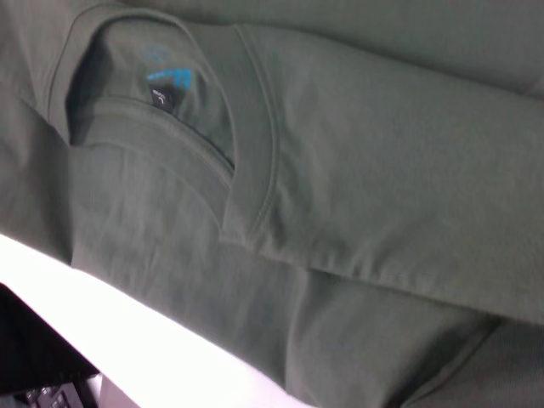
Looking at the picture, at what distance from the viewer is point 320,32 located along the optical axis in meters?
0.243

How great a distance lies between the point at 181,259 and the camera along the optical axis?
0.964 ft

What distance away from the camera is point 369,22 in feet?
0.750

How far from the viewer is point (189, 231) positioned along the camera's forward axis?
292 millimetres

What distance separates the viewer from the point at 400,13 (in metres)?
0.220

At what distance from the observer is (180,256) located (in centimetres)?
29.4

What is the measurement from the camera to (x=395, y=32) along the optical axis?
0.222 m

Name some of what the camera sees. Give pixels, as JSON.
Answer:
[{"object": "ribbed collar band", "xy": [256, 144]}, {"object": "label", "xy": [168, 85]}]
